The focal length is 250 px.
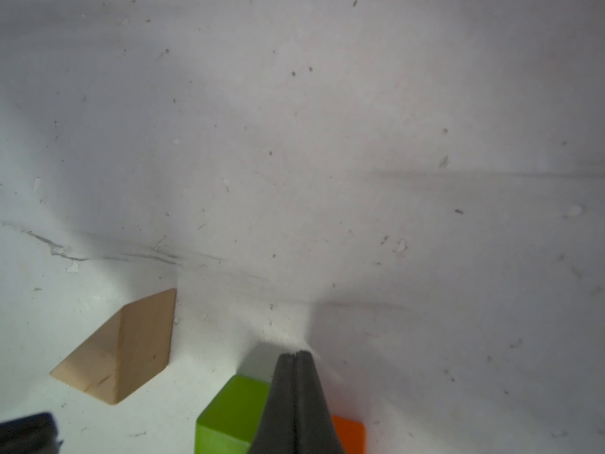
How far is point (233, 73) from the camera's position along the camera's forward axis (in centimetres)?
11.4

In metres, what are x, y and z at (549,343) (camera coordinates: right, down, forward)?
(0.083, 0.037, 0.090)

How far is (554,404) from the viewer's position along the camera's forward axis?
9.1cm

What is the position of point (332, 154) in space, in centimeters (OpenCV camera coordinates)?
(1.2, -2.8, 10.5)

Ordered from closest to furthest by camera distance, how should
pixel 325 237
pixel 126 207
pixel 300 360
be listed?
pixel 300 360 < pixel 325 237 < pixel 126 207

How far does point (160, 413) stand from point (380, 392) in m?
0.114

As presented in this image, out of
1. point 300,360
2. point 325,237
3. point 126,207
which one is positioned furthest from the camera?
point 126,207

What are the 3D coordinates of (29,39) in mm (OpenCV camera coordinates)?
(-168, -108, 147)

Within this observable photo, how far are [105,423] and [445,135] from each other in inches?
8.64

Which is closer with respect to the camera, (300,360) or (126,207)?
(300,360)

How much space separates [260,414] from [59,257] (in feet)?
0.484

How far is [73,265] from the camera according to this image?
0.145 m

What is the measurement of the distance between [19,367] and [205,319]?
14.9 cm

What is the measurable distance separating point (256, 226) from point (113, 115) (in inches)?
3.97

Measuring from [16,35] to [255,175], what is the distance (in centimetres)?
18.6

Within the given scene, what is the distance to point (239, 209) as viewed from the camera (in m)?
0.116

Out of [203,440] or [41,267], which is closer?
[203,440]

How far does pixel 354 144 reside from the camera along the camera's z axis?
0.103 m

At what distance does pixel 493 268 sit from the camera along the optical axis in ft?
0.306

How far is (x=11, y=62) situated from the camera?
152 millimetres

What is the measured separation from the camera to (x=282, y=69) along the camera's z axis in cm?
10.8

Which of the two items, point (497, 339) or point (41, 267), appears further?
point (41, 267)

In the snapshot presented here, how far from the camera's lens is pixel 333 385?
10.9 centimetres
